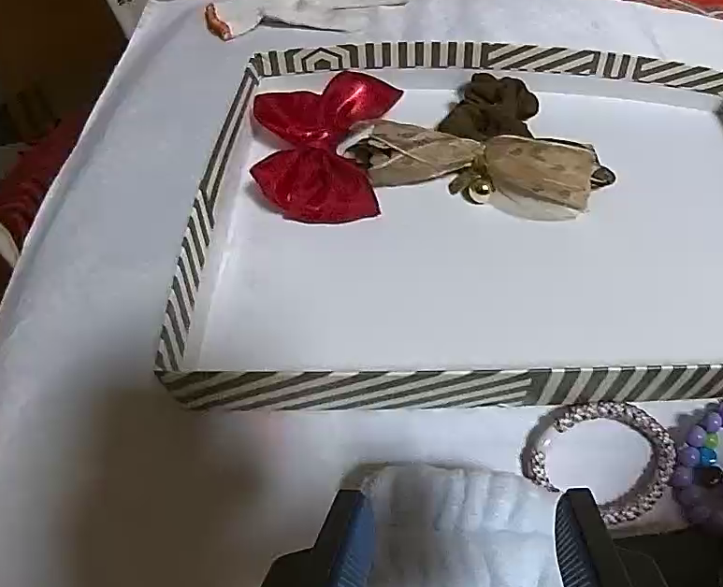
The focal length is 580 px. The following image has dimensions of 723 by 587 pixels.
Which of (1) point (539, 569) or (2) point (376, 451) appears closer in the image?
(1) point (539, 569)

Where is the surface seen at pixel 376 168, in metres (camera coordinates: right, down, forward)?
(0.006, -0.064, 0.290)

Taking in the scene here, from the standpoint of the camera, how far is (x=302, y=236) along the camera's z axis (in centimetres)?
29.6

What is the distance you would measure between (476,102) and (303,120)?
3.96 inches

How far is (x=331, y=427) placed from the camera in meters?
0.24

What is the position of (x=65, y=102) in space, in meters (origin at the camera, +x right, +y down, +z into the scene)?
(-0.599, -0.387, 0.997)

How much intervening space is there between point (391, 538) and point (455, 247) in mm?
154

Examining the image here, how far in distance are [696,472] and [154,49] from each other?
49.7 cm

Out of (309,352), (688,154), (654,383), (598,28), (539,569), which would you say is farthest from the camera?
(598,28)

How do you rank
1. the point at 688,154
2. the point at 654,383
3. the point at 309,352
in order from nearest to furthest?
the point at 654,383
the point at 309,352
the point at 688,154

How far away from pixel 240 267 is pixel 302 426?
0.305 ft

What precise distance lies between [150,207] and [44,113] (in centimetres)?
90.2

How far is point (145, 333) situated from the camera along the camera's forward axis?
274 millimetres

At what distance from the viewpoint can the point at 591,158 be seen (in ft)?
0.90

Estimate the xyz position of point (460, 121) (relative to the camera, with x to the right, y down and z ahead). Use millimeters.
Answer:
(53, -99, 314)

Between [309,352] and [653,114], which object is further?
[653,114]

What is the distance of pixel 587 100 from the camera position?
0.35 m

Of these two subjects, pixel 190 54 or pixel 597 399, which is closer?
pixel 597 399

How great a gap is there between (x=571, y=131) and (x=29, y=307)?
0.34 metres

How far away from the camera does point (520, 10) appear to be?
43.2cm

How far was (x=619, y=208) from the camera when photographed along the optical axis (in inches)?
11.41

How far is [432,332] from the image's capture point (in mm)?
256

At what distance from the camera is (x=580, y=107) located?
0.34 m
